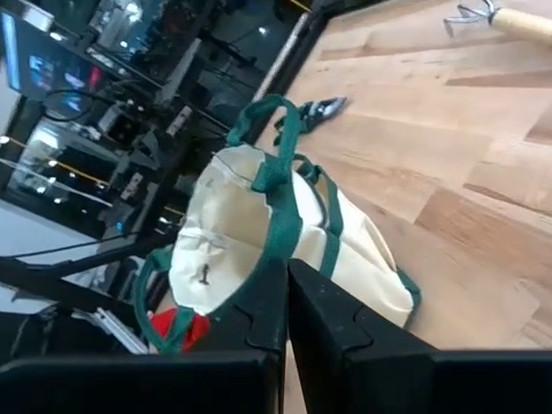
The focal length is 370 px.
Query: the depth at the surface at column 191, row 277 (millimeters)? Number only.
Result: 339
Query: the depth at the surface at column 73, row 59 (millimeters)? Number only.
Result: 1149
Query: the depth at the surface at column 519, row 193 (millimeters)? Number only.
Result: 264
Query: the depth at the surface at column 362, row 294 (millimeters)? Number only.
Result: 242
